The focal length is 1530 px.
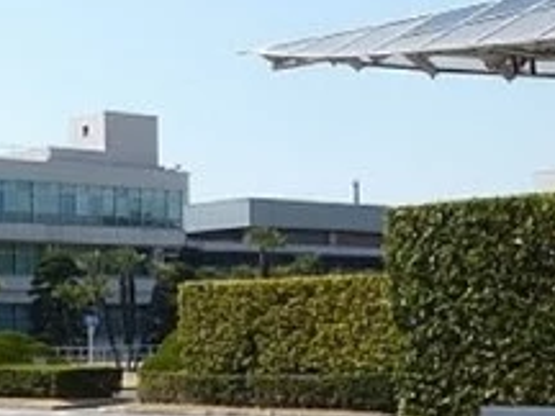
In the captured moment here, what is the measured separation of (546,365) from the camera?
12347mm

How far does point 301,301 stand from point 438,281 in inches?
787

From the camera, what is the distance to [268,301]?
33.8 m

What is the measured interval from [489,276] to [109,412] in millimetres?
24193

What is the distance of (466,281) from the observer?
12827mm

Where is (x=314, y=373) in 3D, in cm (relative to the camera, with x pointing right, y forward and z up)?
(75, 3254, -345)

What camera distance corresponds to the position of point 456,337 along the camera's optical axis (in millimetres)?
12854

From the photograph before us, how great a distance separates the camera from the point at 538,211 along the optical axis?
12.4 m

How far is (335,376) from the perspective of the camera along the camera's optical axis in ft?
105

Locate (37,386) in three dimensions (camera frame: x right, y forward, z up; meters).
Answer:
(-6.43, 40.93, -4.77)

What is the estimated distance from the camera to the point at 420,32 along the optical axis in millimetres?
24757

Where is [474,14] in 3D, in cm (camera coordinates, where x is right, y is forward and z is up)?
(317, 2516, 316)

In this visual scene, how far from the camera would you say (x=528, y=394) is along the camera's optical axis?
1241 cm

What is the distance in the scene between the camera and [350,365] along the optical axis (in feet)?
105
